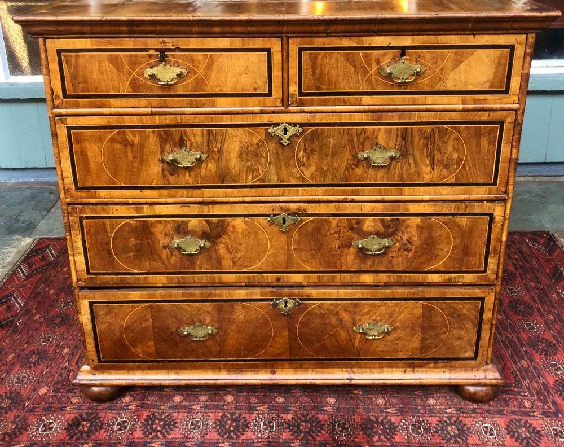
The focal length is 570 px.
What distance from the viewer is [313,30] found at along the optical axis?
1.40 metres

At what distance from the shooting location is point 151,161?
5.08ft

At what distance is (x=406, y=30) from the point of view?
4.58 feet

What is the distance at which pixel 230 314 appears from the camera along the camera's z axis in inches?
68.9

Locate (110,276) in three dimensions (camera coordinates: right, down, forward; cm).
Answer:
(-51, 16, 169)

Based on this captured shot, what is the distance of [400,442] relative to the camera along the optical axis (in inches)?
65.9

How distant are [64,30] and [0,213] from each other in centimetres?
216

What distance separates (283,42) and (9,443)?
1397mm

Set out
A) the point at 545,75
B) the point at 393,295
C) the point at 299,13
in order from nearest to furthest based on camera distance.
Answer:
the point at 299,13 < the point at 393,295 < the point at 545,75

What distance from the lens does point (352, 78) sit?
4.78 ft

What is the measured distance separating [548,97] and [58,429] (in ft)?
9.89

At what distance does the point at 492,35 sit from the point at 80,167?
113 centimetres

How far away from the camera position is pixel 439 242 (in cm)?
164

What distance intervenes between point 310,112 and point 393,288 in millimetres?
595

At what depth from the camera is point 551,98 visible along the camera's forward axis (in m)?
3.26

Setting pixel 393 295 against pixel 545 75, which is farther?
pixel 545 75

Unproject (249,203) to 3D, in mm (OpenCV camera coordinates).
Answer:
(-94, -57, 1606)

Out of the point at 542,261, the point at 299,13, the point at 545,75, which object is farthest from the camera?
the point at 545,75

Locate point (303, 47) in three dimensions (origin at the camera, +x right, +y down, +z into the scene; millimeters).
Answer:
(55, -444, 1428)

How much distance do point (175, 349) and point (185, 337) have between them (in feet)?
0.20

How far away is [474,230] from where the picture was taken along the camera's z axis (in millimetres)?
1617

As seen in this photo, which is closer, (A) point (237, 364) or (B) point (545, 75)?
(A) point (237, 364)

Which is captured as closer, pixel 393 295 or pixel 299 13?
pixel 299 13
